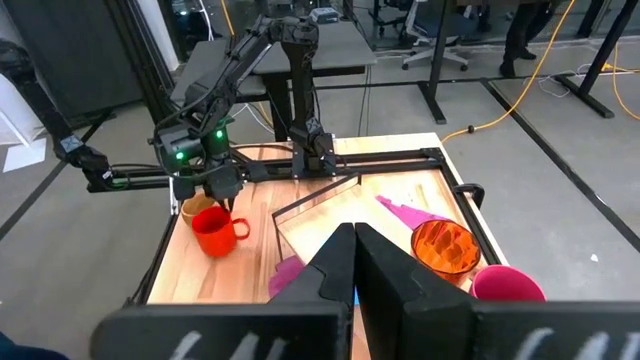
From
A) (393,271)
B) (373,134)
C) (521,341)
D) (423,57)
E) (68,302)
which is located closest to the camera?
(521,341)

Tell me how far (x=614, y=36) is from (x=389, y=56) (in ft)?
6.55

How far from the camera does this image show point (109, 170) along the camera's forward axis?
0.93m

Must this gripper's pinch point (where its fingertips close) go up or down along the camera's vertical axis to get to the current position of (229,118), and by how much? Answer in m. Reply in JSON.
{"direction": "up", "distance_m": 0.131}

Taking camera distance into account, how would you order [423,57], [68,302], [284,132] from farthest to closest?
[423,57] → [68,302] → [284,132]

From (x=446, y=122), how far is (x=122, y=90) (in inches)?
112.32

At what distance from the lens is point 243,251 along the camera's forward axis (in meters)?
0.76

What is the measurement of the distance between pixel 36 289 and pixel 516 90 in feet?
12.94

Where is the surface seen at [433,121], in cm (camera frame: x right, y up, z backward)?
(89.7, 49.6, -273.8)

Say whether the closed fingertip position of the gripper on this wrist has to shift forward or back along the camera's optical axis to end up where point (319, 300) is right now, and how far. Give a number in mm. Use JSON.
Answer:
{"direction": "back", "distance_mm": 50}

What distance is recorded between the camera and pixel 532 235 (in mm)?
1829

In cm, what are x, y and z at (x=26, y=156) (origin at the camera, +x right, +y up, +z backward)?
(-243.0, 19.2, -259.7)

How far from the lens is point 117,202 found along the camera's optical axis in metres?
2.13

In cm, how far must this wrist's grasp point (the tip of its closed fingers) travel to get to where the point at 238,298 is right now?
63.3

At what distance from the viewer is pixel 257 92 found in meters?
1.25

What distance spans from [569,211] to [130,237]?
2.64 m

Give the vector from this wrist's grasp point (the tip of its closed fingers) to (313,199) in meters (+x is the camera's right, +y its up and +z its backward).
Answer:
(-0.037, -0.019, -0.533)

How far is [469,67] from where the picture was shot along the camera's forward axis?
3547mm

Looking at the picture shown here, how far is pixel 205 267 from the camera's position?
28.65 inches

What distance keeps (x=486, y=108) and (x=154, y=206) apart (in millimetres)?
2788

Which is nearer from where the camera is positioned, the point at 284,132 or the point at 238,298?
the point at 238,298

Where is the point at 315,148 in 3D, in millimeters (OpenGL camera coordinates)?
(-31, 85, -869)

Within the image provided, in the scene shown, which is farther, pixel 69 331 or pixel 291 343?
pixel 69 331

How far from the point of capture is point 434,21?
3.07 metres

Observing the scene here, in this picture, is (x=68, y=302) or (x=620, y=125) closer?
(x=68, y=302)

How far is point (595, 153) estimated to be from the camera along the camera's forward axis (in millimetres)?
2380

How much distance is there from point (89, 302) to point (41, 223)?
818 mm
